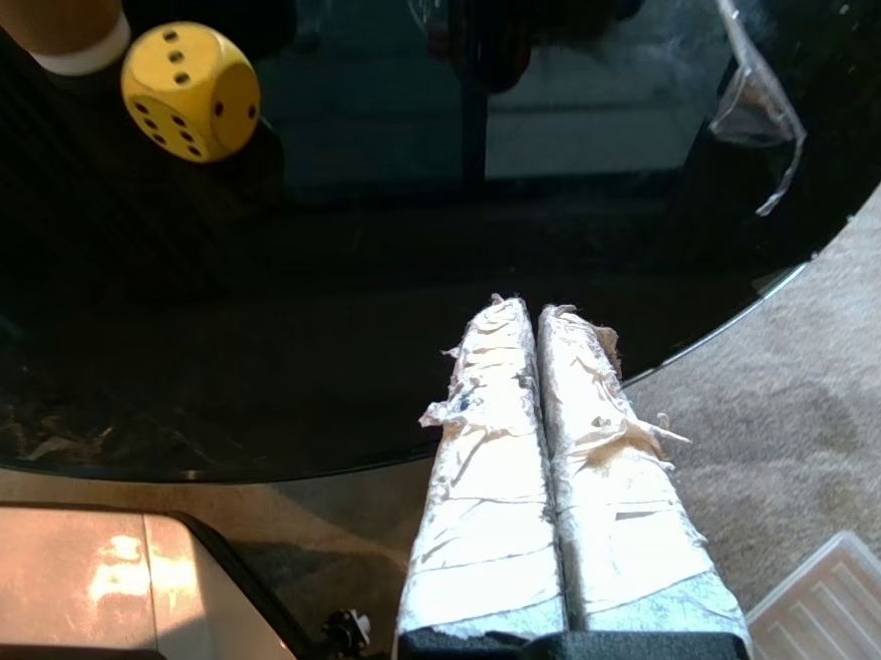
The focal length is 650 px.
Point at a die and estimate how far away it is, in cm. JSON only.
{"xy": [190, 91], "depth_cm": 30.9}
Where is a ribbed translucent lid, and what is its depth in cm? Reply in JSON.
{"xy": [857, 616], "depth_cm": 66.4}
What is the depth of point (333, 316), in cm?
31.9
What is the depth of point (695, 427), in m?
0.732
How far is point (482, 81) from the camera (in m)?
0.376
